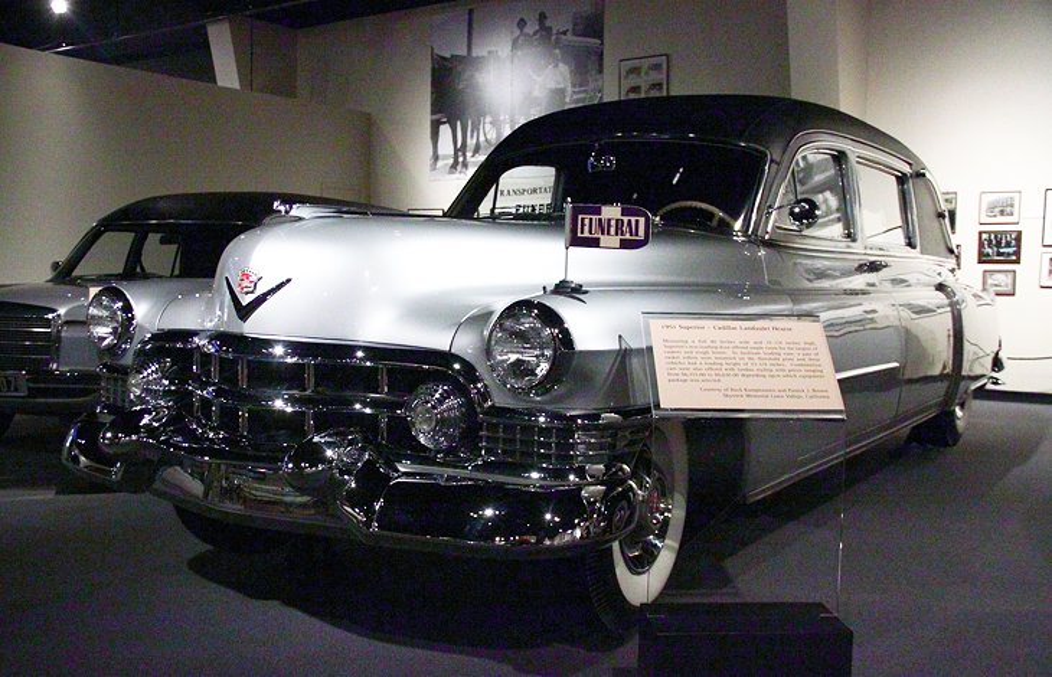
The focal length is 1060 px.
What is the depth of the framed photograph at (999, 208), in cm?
903.1
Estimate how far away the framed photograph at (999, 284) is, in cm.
911.7
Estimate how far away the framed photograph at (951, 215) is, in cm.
927.3
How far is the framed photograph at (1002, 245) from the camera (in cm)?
907.0
